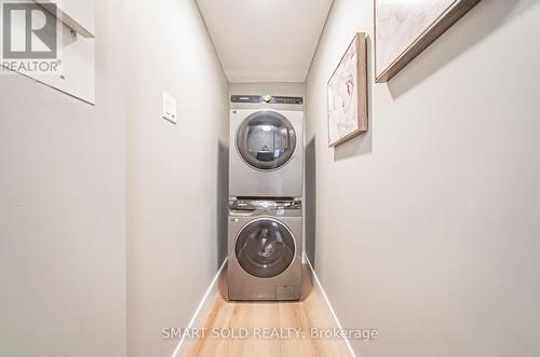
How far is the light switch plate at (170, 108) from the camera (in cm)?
114.0
